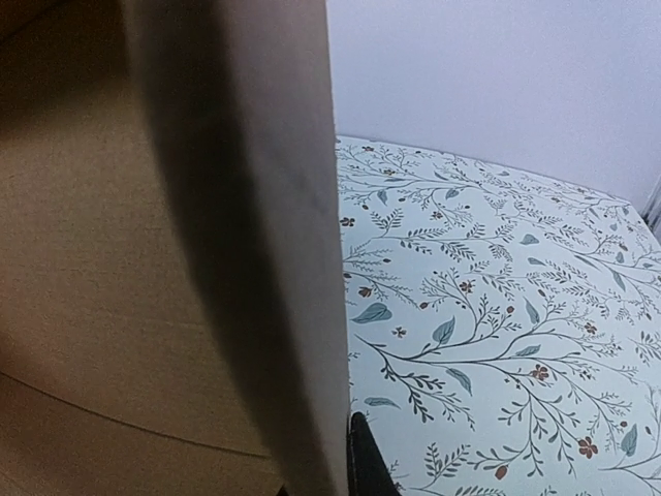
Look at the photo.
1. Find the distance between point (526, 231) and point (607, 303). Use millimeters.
approx. 133 mm
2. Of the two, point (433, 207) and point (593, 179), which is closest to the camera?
point (433, 207)
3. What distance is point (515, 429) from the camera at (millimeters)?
approx. 204 mm
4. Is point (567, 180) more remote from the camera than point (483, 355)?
yes
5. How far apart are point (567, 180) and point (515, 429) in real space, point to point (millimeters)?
approx. 471 mm
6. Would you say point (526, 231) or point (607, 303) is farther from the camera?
point (526, 231)
